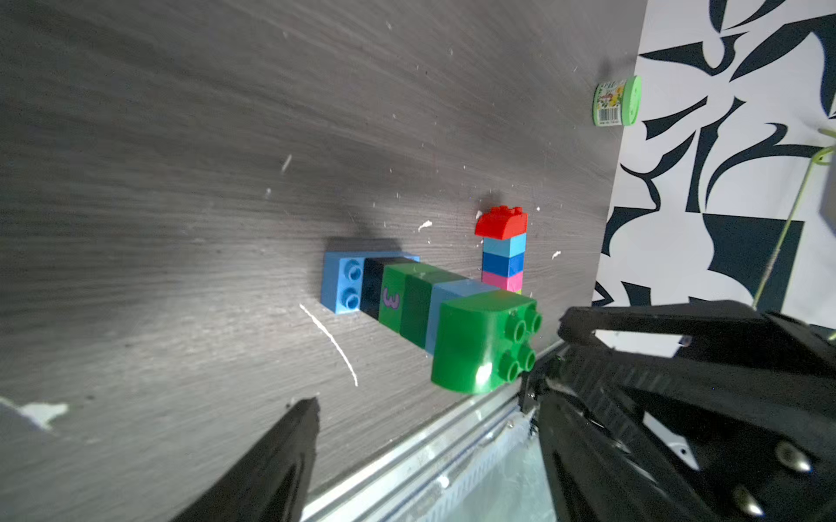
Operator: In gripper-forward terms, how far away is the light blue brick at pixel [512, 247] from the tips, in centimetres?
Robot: about 19 centimetres
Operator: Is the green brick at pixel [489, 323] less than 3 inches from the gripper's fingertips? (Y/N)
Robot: Y
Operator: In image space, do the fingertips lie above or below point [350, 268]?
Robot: below
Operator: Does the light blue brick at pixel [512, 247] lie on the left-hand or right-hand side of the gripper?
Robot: right
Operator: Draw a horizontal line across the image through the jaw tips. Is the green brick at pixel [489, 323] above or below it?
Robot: above
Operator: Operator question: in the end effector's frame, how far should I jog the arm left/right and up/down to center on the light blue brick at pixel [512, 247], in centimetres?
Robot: 8 centimetres to the right, then 4 centimetres down
